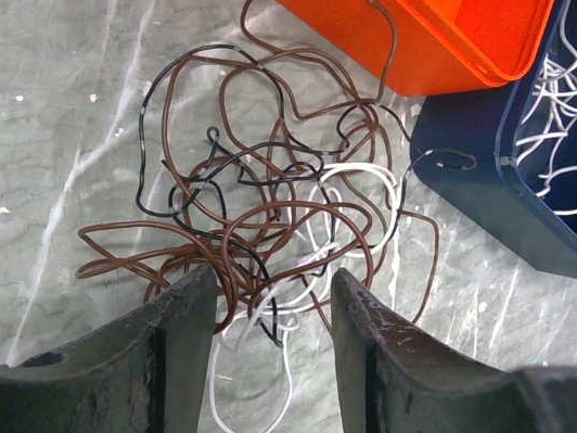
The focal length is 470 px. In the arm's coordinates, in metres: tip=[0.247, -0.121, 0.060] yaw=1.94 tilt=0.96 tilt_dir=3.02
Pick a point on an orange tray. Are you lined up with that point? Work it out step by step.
Orange tray: pixel (466, 3)
Spot straight below the gripper: (207, 252)
Offset right in the image ≈ 0.148 m
Offset up in the image ≈ 0.127 m
Image right, in the arm's axes = (cos(yaw), sin(yaw)) = (cos(1.94), sin(1.94)) = (-0.361, 0.933)
Image up, in the arm's axes = (-sin(yaw), cos(yaw)) = (-0.933, -0.361)
Move = offset right · image right + offset up · image up = 0.148 · (-0.361, 0.933) + 0.127 · (-0.933, -0.361) = (-0.172, 0.092) m
Target = tip + move = (0.247, -0.121) + (-0.172, 0.092) = (0.075, -0.029) m
Length of the move = √((-0.172)² + 0.092²) = 0.195 m
Lined up (within 0.02 m)? 0.195 ≥ 0.02, so no
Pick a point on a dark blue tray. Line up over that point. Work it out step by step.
Dark blue tray: pixel (460, 117)
Spot straight below the gripper: (207, 252)
Offset right in the image ≈ 0.121 m
Offset up in the image ≈ 0.061 m
Image right, in the arm's axes = (cos(yaw), sin(yaw)) = (cos(1.94), sin(1.94)) = (-0.361, 0.933)
Image up, in the arm's axes = (-sin(yaw), cos(yaw)) = (-0.933, -0.361)
Move = offset right · image right + offset up · image up = 0.121 · (-0.361, 0.933) + 0.061 · (-0.933, -0.361) = (-0.101, 0.091) m
Target = tip + move = (0.247, -0.121) + (-0.101, 0.091) = (0.146, -0.030) m
Length of the move = √((-0.101)² + 0.091²) = 0.136 m
Already lined up (within 0.02 m)? 0.136 ≥ 0.02, so no
